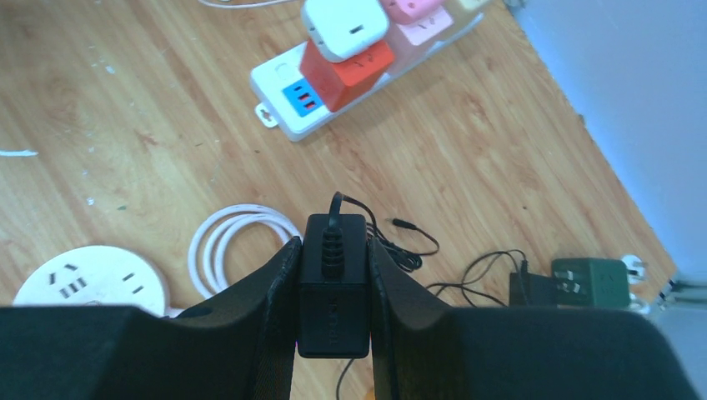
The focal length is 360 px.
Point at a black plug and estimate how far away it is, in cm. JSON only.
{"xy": [334, 296], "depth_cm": 11.9}
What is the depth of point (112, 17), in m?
0.344
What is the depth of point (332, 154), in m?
0.387
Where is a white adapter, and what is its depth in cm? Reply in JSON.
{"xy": [97, 275], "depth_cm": 27.6}
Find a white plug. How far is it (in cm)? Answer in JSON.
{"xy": [347, 24], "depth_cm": 29.6}
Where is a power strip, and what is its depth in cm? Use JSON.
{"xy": [276, 74], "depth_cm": 35.3}
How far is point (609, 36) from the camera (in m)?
0.448
